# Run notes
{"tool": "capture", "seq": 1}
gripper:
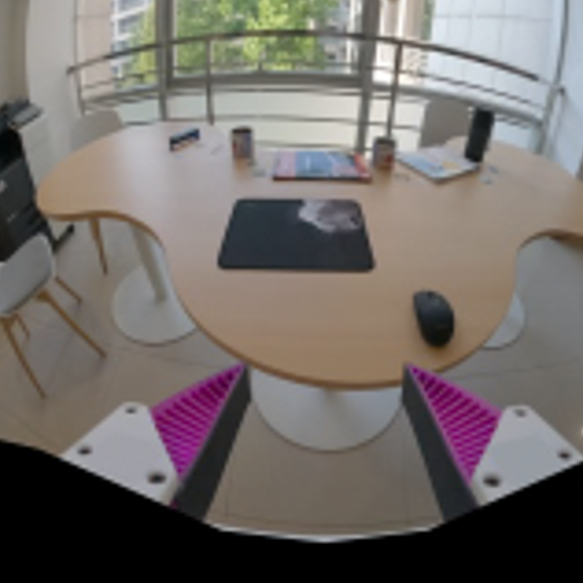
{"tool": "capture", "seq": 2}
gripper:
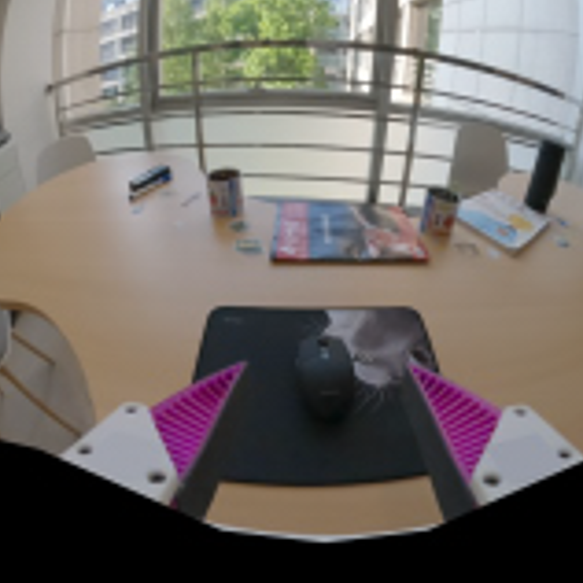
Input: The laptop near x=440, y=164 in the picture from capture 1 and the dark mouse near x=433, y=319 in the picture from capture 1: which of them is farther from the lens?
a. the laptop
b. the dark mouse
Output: a.
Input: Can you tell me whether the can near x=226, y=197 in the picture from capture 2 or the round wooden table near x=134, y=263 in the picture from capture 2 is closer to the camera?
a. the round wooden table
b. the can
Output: a.
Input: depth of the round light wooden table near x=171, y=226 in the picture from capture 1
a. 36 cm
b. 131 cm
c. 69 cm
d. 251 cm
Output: c.
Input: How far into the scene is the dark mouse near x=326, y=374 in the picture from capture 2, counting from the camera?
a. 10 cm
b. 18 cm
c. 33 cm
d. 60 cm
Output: c.
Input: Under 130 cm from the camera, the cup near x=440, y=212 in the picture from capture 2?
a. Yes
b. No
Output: a.
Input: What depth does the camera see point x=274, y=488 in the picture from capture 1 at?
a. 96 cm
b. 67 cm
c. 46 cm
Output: a.
